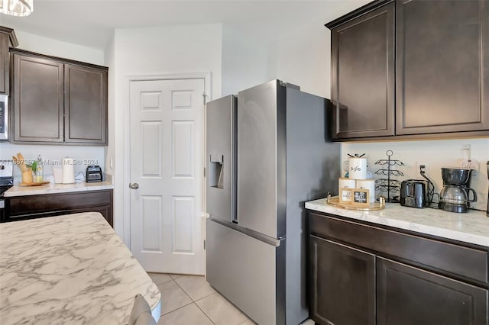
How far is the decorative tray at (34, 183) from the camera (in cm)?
268.4
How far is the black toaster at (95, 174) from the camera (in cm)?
298.4
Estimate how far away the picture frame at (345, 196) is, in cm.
174.8
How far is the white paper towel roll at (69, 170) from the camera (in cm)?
281.8
